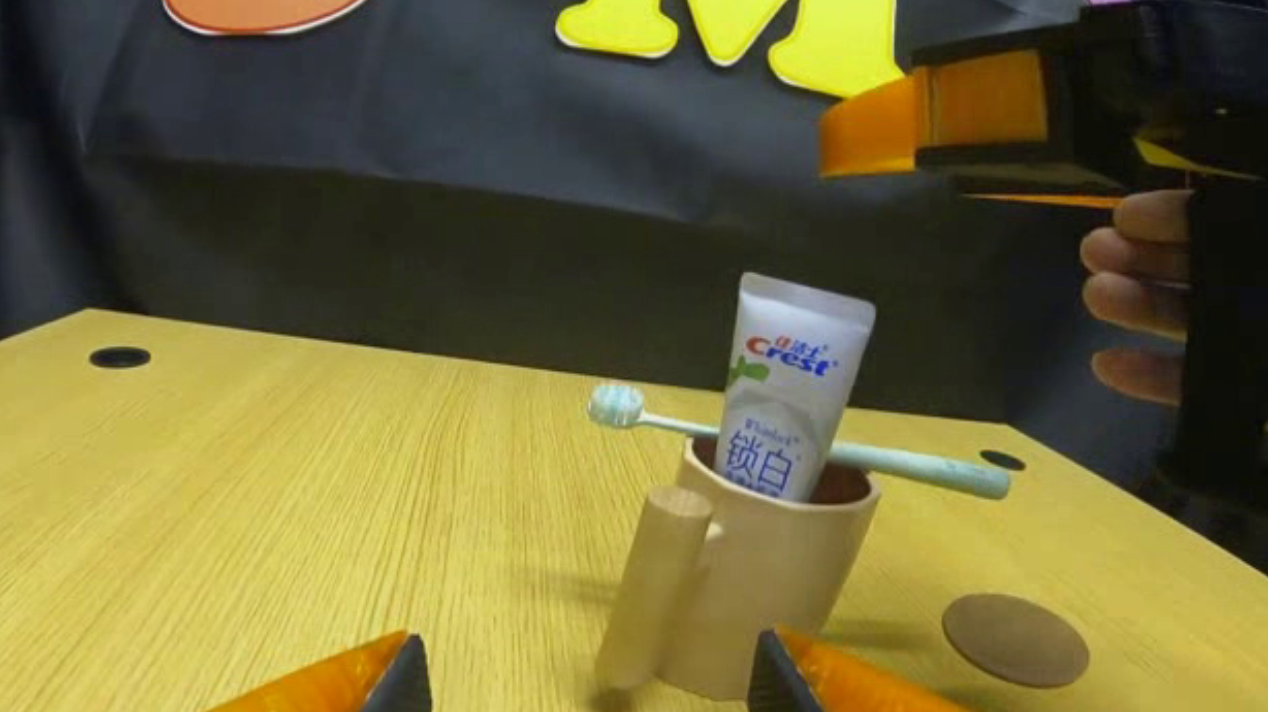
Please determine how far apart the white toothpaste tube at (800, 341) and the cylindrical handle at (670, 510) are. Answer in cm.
6.4
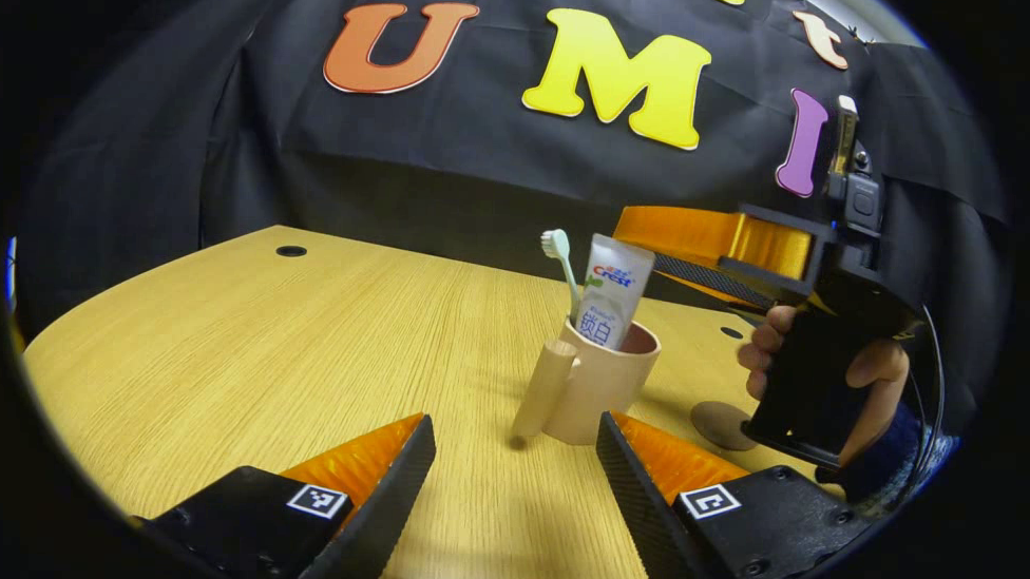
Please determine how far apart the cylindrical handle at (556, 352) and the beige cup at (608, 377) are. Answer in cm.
4.4
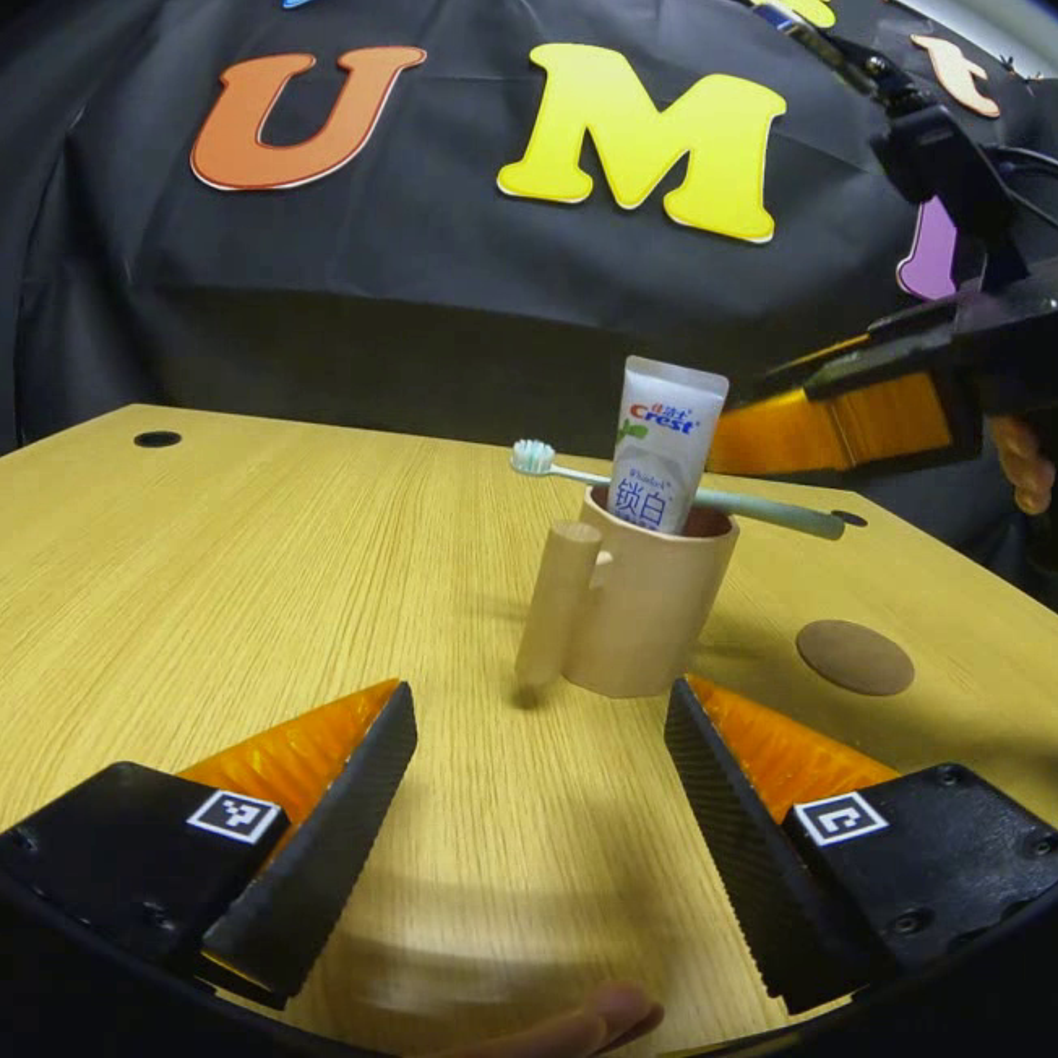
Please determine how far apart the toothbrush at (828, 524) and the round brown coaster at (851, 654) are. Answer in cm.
15.1
